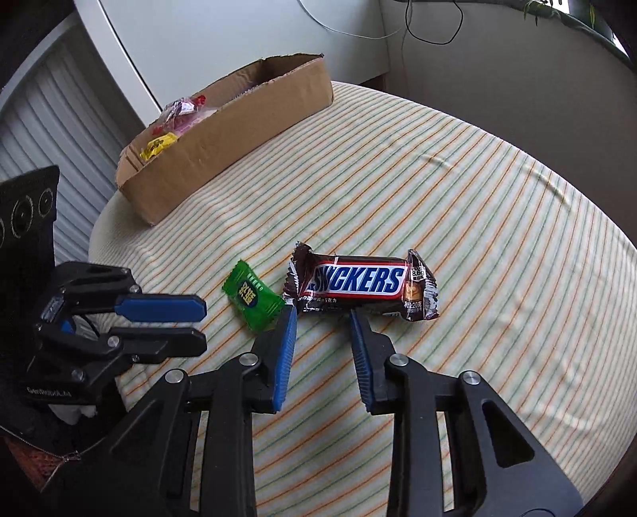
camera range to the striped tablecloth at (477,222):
139 mm
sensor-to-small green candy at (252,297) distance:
136 mm
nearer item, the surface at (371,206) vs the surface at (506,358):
The surface at (506,358)
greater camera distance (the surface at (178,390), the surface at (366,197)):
The surface at (366,197)
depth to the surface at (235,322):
142 mm
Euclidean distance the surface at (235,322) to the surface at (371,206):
119 mm
